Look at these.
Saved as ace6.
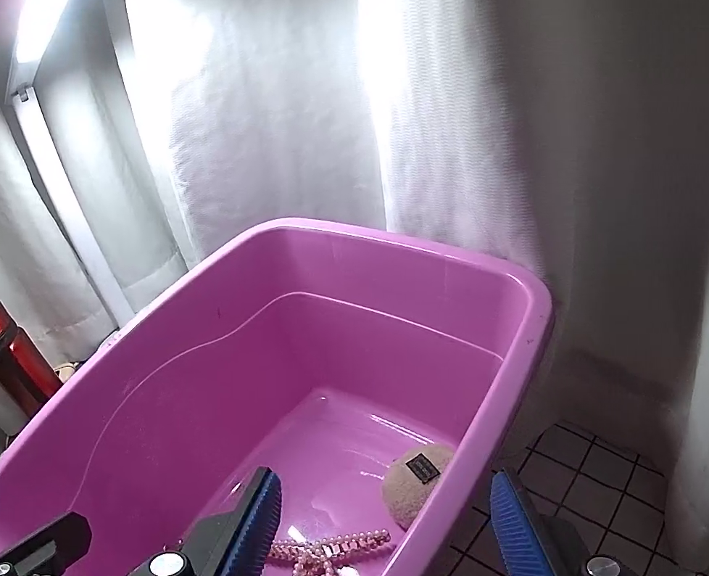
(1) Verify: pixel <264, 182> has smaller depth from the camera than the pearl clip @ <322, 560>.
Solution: no
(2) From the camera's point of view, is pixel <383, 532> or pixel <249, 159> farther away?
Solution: pixel <249, 159>
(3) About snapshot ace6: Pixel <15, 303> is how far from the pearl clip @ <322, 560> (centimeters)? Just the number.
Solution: 55.4
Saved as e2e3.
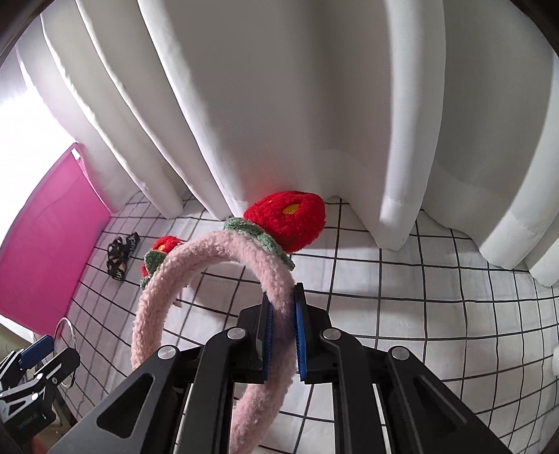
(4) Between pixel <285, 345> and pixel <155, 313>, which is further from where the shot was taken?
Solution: pixel <155, 313>
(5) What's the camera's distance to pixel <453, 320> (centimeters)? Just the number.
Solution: 14.7
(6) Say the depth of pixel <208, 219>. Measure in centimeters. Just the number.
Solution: 29.5
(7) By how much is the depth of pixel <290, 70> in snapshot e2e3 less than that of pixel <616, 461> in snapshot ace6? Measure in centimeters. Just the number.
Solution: 18.7
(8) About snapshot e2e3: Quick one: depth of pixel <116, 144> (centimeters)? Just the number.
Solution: 21.4
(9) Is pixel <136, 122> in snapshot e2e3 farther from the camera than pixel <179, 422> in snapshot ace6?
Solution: no
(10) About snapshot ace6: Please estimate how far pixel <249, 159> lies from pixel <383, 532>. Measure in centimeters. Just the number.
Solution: 32.3
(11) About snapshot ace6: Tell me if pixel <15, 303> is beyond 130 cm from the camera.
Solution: no
